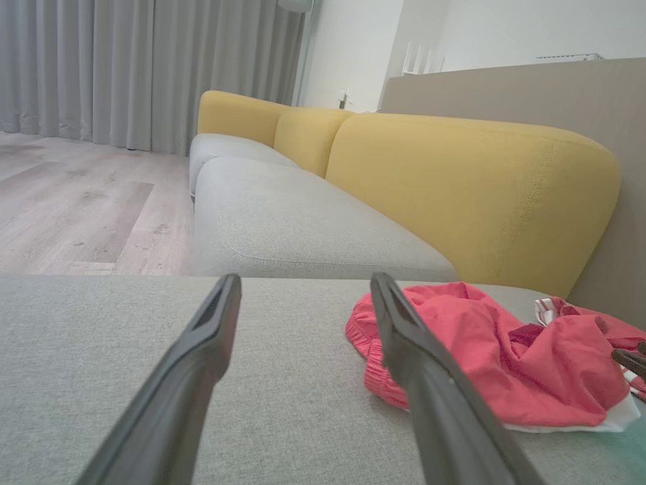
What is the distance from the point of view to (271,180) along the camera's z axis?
1.063m

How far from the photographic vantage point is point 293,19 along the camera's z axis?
3233 mm

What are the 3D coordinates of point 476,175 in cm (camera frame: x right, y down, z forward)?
(36.7, -16.1, 81.8)

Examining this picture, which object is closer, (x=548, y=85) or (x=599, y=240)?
(x=599, y=240)

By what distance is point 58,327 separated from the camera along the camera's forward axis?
0.808 feet

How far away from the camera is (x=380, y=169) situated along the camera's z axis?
121.3cm

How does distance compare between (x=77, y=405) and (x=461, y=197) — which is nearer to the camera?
(x=77, y=405)

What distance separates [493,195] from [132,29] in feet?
10.998

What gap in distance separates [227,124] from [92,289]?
2522 mm

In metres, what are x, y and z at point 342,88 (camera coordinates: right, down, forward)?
(0.129, -1.063, 2.324)

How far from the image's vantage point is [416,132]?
107.6cm

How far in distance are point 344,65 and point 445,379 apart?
2593mm

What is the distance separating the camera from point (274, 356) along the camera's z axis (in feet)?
0.877

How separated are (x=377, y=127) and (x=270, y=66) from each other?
250.1 cm

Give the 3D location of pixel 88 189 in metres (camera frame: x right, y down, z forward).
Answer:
(-1.272, -0.289, 1.704)

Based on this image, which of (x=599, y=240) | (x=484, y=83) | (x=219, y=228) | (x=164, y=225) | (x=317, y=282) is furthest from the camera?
(x=164, y=225)

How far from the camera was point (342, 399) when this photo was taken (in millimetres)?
238

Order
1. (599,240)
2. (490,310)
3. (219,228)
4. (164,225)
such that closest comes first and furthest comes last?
1. (490,310)
2. (219,228)
3. (599,240)
4. (164,225)

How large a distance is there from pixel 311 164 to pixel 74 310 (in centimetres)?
160.7

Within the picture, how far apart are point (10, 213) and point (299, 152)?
1.444 metres

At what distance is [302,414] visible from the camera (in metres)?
0.218

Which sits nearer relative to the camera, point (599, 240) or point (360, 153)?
point (599, 240)

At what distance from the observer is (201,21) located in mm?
2965
